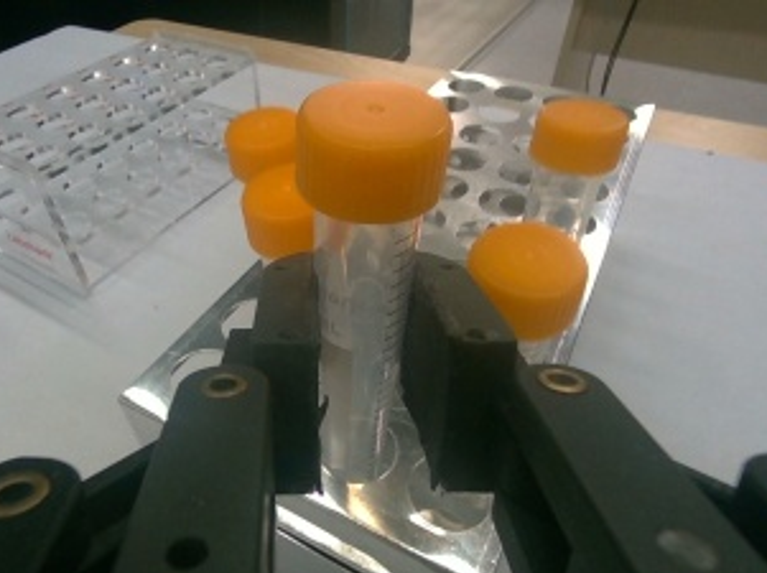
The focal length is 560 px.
(1) 35 millimetres wide hole, the orange cap at (375, 126) pass or not
Return a boolean.
Solution: true
(2) Camera distance of the orange cap at (375, 126) in millimeters?
Solution: around 66 millimetres
